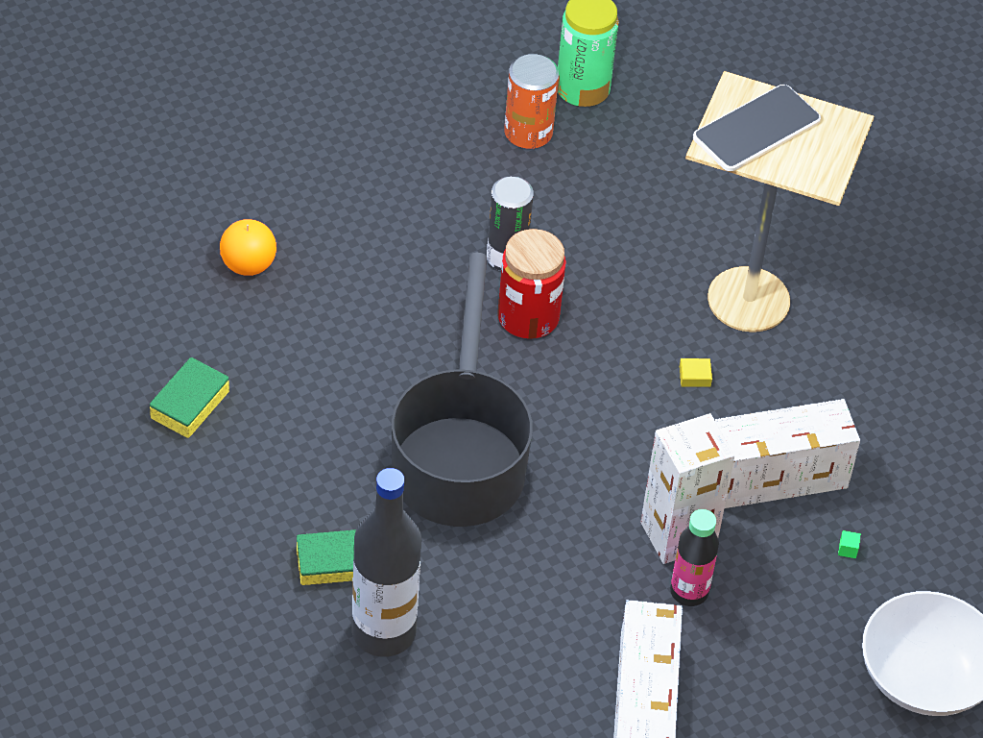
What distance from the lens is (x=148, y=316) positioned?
141.94 inches

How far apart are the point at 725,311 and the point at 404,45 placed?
628 millimetres

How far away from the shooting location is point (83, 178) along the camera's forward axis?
3744mm

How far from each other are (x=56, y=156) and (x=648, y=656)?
1.105 m

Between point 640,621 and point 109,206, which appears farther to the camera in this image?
point 109,206

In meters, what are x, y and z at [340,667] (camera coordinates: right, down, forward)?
(-0.176, 0.347, 3.297)

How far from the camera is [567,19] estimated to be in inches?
148.39

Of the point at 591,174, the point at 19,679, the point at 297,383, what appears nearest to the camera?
the point at 19,679

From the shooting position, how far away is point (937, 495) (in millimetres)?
3497

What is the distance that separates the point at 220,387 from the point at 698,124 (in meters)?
0.799

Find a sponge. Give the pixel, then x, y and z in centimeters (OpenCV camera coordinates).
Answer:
(189, 397), at (-37.2, 3.5, 349.2)

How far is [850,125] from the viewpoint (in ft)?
11.298

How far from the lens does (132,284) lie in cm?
363.6

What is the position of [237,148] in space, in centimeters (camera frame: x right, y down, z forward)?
(-34.0, -29.5, 379.2)

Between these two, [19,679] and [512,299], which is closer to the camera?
[19,679]

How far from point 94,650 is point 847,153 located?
107.4cm

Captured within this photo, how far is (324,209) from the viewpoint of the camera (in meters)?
3.733

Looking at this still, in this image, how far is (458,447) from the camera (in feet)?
11.478

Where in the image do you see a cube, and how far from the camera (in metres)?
(849, 544), 3.418 metres
